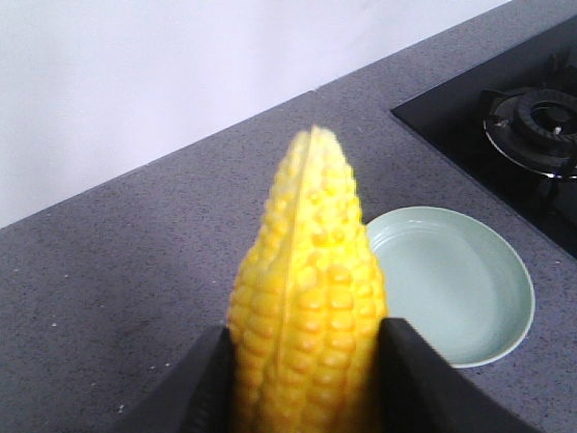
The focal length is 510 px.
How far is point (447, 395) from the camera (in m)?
0.084
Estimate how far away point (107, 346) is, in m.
0.501
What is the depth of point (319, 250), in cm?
10.5
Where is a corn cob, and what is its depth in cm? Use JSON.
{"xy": [308, 300], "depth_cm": 10.1}
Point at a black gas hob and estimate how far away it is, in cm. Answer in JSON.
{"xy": [544, 122], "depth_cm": 69.0}
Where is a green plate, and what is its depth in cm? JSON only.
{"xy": [458, 282], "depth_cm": 55.9}
